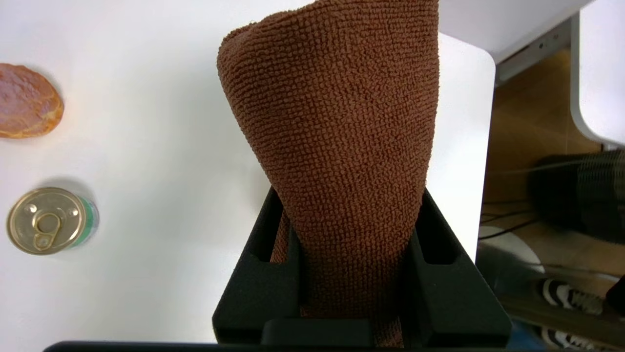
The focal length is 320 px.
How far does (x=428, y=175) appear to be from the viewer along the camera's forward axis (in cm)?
45.8

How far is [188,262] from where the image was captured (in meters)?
0.36

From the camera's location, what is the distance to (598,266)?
1.38m

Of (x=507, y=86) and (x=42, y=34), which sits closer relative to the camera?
(x=42, y=34)

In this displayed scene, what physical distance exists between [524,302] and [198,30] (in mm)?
1279

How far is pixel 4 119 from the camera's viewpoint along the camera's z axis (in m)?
0.30

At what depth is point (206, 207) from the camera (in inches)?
14.87

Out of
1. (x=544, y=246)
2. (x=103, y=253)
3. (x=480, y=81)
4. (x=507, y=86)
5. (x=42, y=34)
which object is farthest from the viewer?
(x=507, y=86)

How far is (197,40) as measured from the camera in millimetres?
414

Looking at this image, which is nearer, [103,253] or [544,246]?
[103,253]

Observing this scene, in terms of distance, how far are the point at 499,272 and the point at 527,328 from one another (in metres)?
0.24

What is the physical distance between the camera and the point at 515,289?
127.5cm

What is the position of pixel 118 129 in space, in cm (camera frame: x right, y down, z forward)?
(-23.2, -5.7, 37.2)

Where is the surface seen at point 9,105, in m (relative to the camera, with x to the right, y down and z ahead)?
(-0.294, -0.070, 0.303)

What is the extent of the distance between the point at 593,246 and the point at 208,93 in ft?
5.69

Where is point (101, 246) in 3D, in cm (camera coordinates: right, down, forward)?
(-23.5, 7.5, 34.5)

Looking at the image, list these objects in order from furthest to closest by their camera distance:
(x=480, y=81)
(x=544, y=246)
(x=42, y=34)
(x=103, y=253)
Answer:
(x=544, y=246), (x=480, y=81), (x=42, y=34), (x=103, y=253)

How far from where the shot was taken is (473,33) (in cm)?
48.6

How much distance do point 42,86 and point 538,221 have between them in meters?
1.63

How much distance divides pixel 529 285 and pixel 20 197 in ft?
5.21

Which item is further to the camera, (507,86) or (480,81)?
(507,86)

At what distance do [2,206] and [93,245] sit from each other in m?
0.10

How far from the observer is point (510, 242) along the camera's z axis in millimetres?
1307
